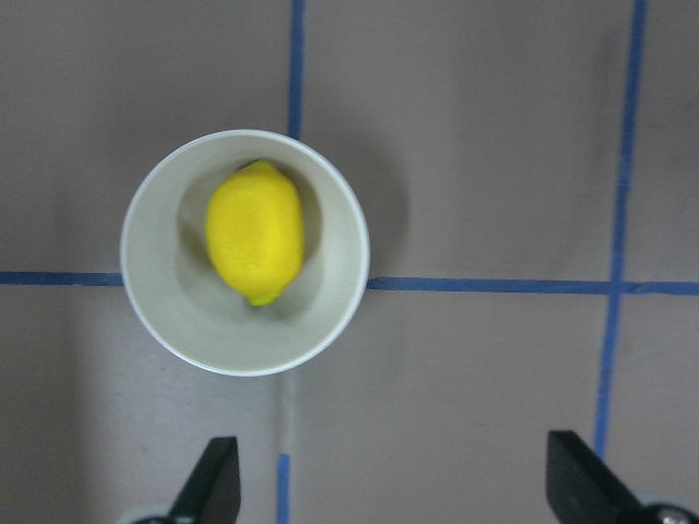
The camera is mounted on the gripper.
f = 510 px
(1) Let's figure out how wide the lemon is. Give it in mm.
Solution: approximately 76 mm
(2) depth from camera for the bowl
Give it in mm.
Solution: approximately 342 mm
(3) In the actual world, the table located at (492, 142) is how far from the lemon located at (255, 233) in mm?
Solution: approximately 184 mm
